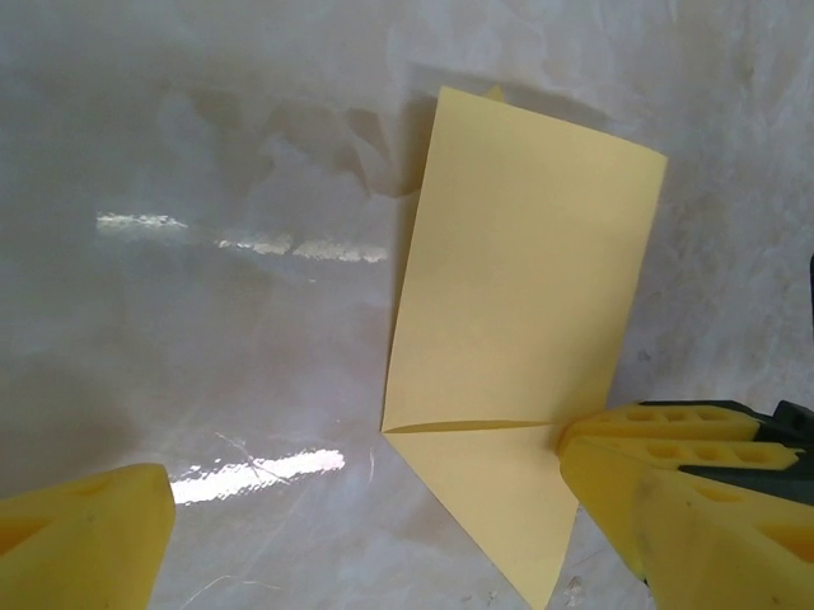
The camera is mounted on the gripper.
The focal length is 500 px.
Is the paper @ (538, 203) rightward of where the gripper currently is?
yep
How far in front of the tool tip does the paper @ (538, 203) sit along the approach axis, ignoring sideways offset?
8.9 centimetres
Estimate the vertical offset, in the gripper's own frame, from the end-effector axis to the paper @ (538, 203).
3.2 centimetres up
